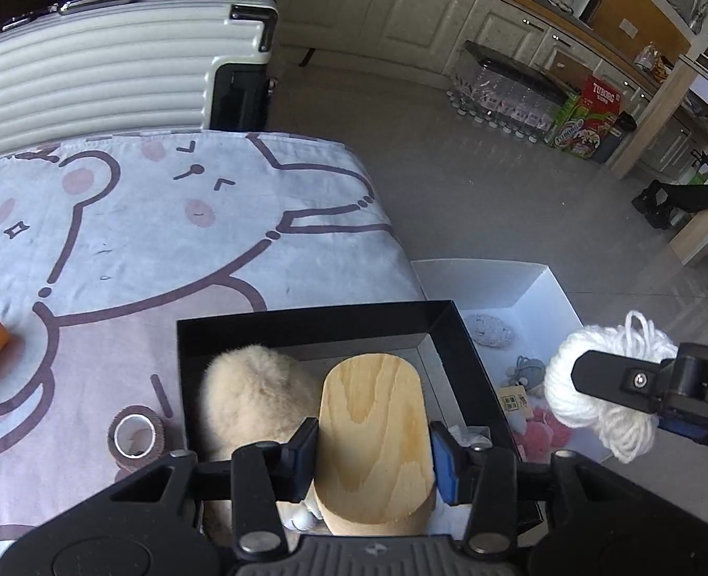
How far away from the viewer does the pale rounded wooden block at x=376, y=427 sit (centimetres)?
~13.0 cm.
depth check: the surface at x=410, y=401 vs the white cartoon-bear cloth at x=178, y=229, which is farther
The white cartoon-bear cloth at x=178, y=229.
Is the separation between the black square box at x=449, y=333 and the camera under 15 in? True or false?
True.
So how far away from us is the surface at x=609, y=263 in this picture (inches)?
~36.3 in.
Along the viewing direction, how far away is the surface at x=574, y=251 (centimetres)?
~88.9 cm.
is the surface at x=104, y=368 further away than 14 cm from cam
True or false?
True.
